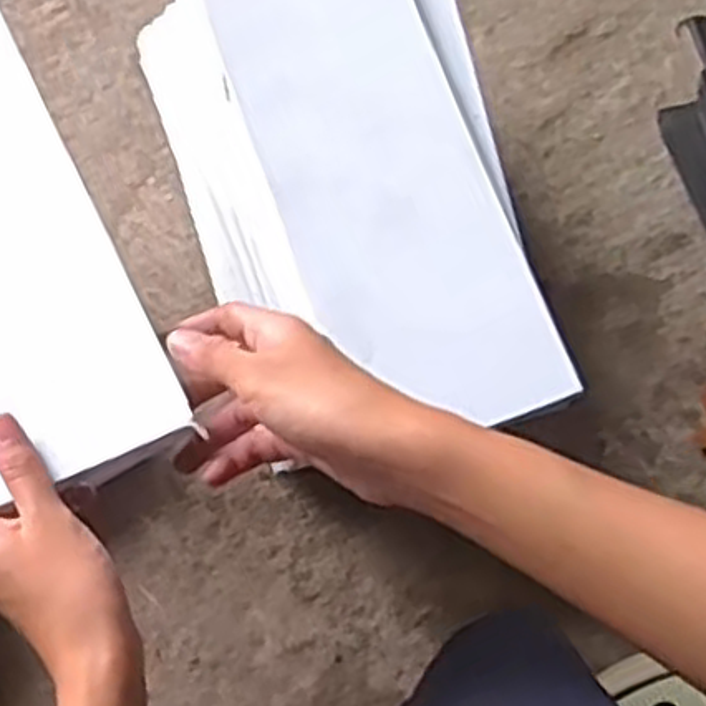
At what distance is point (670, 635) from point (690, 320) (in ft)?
1.34

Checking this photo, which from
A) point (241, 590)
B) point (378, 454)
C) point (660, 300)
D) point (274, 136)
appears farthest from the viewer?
point (660, 300)

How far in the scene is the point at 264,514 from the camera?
2.116 ft

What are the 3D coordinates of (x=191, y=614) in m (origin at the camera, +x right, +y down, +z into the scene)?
(-0.098, 0.159, 0.627)

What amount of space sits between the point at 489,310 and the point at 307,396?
7.39 inches

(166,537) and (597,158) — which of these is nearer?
(166,537)

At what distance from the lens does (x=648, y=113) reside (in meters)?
0.78

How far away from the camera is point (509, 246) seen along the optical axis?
581mm

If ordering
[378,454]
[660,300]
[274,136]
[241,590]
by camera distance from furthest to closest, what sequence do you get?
[660,300] → [241,590] → [274,136] → [378,454]

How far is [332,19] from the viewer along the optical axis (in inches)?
23.73

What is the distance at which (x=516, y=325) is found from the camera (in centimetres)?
57.0

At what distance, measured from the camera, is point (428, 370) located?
0.55m

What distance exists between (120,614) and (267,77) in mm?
310

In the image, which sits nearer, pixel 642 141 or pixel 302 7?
pixel 302 7

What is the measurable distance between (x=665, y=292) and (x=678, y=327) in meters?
0.03

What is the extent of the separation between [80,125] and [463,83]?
0.27m

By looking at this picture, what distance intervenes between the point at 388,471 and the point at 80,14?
492 mm

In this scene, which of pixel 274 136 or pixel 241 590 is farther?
pixel 241 590

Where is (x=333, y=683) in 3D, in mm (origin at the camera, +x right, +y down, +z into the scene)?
(-11, 199, 623)

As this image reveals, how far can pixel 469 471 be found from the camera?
1.271 feet

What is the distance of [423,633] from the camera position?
0.64m

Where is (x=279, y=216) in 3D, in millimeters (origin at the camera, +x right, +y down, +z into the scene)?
(-40, -70, 568)

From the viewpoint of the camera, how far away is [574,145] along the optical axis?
77.7cm
